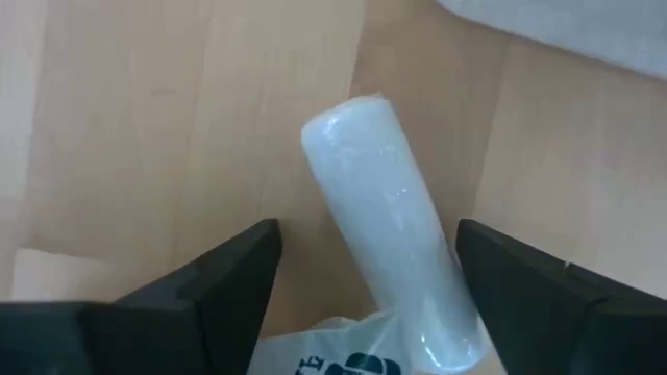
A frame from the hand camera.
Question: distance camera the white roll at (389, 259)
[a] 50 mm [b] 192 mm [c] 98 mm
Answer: c

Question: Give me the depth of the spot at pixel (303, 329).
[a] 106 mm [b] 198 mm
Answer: a

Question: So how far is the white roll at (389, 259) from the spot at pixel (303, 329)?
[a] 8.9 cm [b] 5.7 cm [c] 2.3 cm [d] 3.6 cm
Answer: d

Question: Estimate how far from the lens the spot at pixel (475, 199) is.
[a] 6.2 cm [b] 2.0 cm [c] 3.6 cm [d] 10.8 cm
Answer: d

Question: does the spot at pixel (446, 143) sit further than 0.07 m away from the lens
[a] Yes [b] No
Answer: a

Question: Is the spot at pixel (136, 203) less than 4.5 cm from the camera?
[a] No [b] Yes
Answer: a

